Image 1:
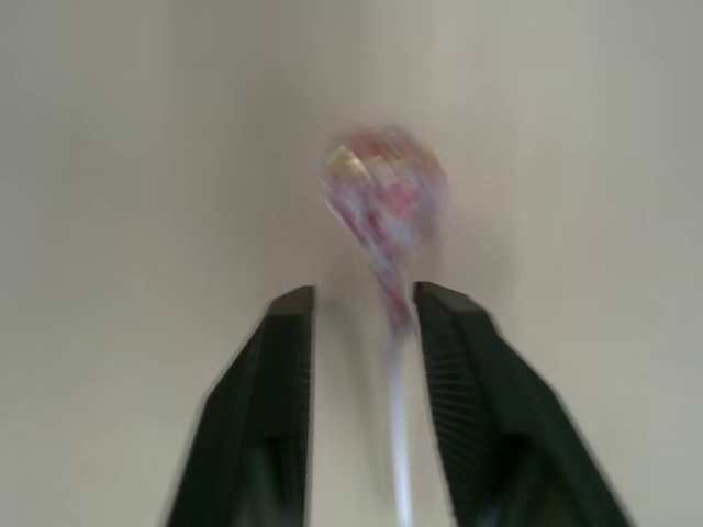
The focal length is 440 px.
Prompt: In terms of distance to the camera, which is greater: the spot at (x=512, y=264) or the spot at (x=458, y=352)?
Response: The spot at (x=512, y=264)

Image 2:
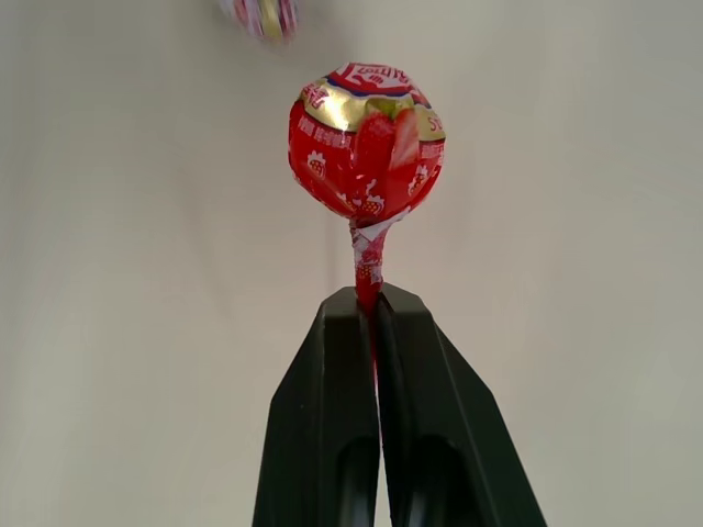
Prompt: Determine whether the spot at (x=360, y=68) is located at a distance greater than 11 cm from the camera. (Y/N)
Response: N

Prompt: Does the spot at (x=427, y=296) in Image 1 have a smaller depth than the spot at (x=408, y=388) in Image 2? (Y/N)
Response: N

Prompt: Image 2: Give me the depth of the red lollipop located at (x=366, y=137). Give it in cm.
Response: 7.4 cm

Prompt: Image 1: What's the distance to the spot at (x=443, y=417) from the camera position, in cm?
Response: 8.0 cm

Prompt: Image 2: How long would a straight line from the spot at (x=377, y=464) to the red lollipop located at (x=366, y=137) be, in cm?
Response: 5.2 cm

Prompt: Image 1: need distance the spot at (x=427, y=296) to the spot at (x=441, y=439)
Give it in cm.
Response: 2.7 cm

